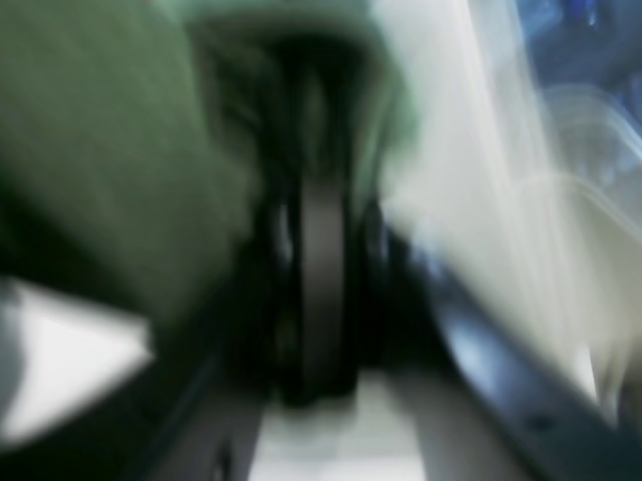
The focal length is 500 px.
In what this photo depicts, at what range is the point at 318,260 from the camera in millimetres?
94

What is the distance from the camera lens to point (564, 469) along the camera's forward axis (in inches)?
1.92

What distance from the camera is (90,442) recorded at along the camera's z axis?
53 millimetres

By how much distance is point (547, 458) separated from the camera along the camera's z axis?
5.0 cm

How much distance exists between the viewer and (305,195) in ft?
0.313

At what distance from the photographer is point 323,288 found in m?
0.095

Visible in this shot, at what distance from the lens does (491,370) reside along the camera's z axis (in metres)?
0.063

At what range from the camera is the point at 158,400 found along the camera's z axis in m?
0.060

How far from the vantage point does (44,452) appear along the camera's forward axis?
0.051 meters
